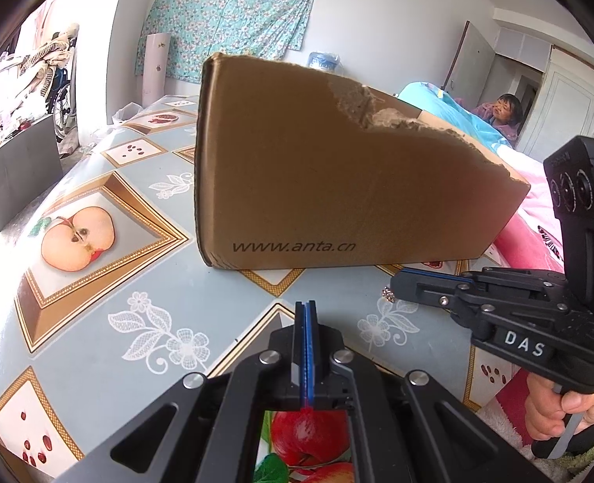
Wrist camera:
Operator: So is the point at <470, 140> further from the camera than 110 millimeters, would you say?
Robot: yes
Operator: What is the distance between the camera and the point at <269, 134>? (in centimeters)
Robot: 8.5 centimeters
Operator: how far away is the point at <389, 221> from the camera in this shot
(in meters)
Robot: 0.136 meters
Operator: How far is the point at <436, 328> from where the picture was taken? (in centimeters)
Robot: 13.8 centimeters
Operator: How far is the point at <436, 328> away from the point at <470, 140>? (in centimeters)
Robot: 23.6 centimeters
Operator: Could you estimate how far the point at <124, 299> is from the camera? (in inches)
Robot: 4.0 inches
